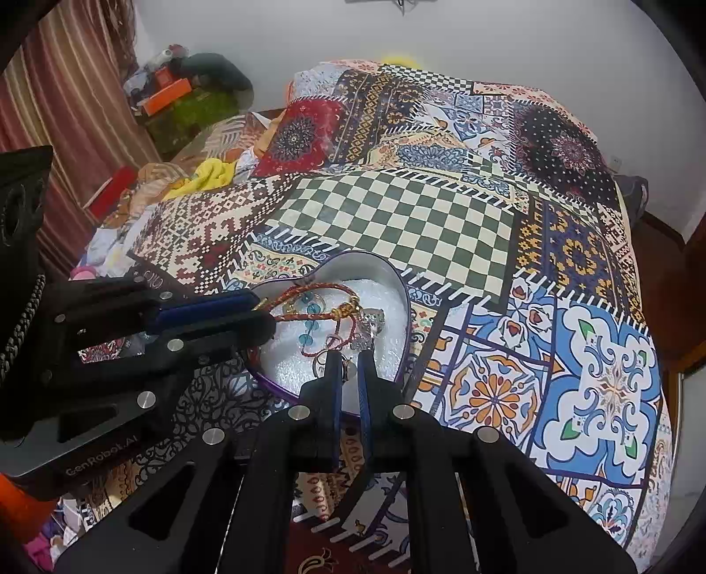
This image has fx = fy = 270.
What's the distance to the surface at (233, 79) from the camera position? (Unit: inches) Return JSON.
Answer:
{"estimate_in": 45}
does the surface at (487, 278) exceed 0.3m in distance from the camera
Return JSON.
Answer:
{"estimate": false}
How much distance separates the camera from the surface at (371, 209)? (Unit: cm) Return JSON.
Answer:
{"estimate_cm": 23}
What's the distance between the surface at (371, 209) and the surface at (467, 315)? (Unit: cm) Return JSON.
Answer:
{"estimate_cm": 12}
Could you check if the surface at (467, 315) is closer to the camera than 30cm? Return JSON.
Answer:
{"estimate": true}
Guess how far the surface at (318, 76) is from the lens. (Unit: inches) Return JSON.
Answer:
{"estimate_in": 19}
